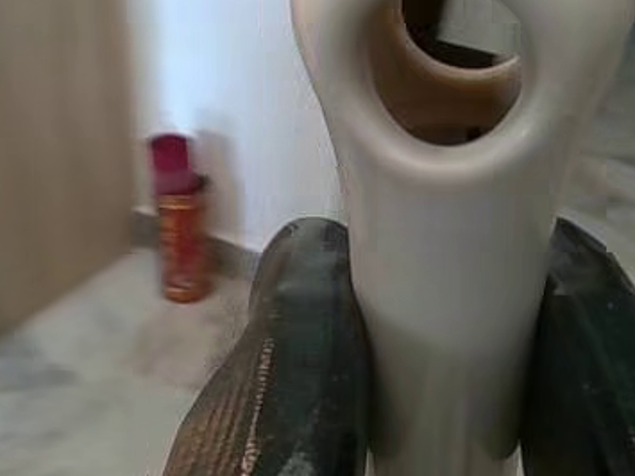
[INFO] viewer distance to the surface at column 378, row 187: 6.6 centimeters
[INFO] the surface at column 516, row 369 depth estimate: 7.8 centimeters
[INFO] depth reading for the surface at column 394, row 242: 6.8 centimeters
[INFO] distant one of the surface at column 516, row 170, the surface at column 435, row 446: the surface at column 435, row 446
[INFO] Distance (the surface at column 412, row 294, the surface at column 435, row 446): 2.2 centimeters
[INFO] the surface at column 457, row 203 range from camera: 6.3 centimeters
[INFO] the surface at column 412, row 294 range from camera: 7.0 centimeters
